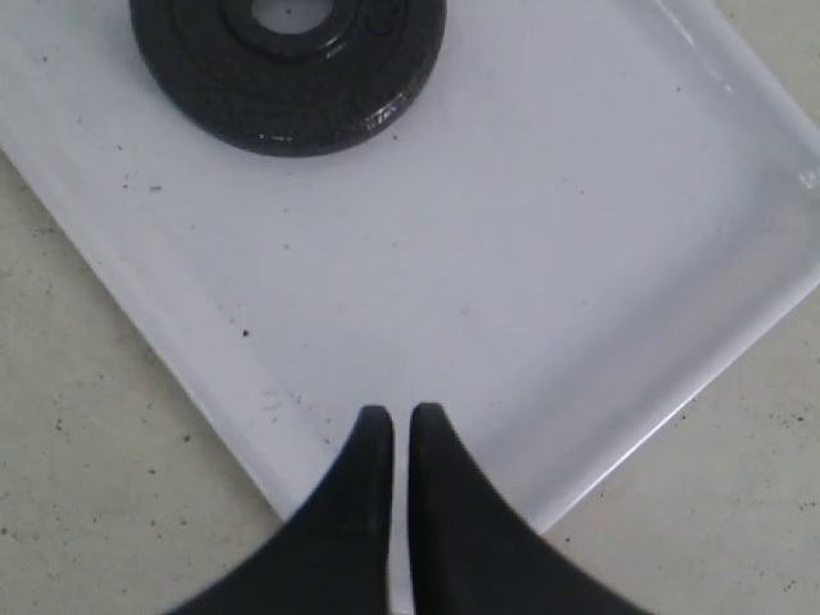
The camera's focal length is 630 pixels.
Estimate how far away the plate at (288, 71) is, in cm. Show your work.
Real size ≈ 8.0 cm
Opposite edges: (154, 78), (428, 78)
Size in the image = 428 − 154 = 274 px
Distance = focal length × real size ÷ size in the image = 630 × 8.0 ÷ 274 = 18.4 cm
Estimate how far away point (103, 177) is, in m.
0.187
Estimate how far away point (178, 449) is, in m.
0.179
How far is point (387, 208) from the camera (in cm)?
19.4
